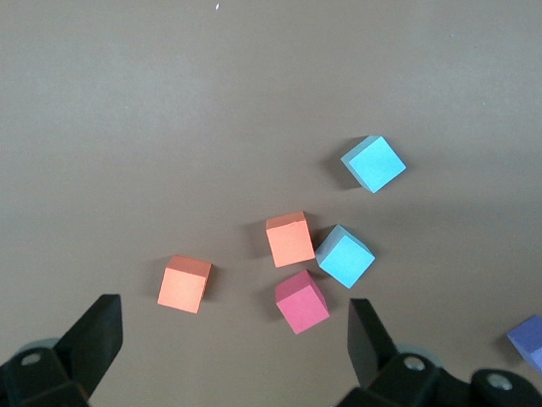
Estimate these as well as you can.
If a vertical line is drawn on the image halfway between the purple block at (540, 342) and the bumpy foam light blue cube at (372, 160), is the purple block at (540, 342) to its right or left?
Right.

If this photo were flipped left-to-right, on which side would the purple block at (540, 342) appear, left or right?
Left.

If I push the bumpy foam light blue cube at (372, 160) from its left side, will it move toward the centre or away from the centre of the photo?
Away from the centre.

